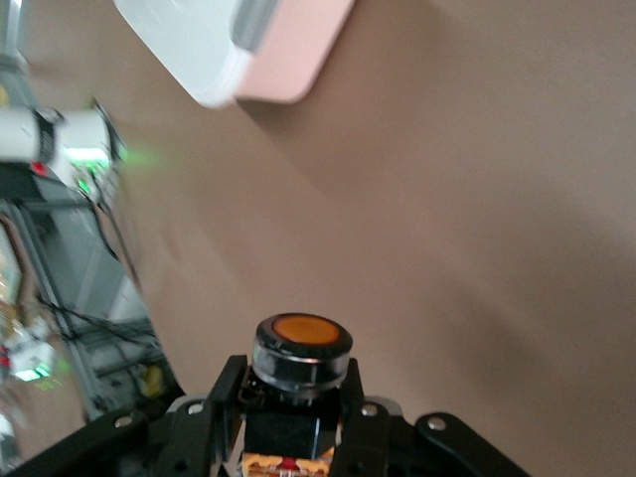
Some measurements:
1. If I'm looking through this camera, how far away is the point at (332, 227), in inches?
20.7 inches
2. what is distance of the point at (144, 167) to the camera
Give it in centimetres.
83.8 centimetres
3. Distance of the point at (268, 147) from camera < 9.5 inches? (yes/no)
no
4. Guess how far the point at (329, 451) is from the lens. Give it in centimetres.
13.8 centimetres
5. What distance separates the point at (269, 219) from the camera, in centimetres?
60.1 centimetres
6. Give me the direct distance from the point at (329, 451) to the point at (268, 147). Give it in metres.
0.507 metres
